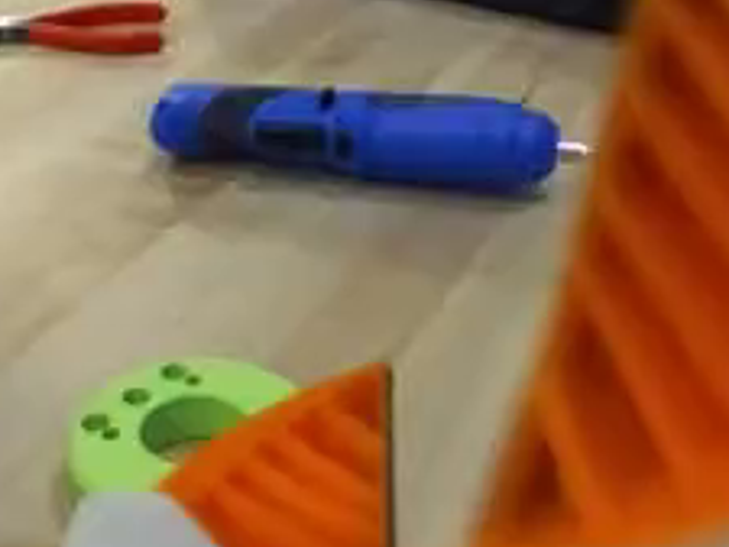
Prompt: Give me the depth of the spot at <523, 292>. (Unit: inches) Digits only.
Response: 21

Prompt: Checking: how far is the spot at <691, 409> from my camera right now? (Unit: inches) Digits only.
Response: 5

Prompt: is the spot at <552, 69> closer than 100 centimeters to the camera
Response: Yes.

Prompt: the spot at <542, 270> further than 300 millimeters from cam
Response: Yes.

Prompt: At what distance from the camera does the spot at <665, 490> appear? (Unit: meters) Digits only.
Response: 0.12

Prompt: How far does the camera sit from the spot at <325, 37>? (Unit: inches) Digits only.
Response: 31

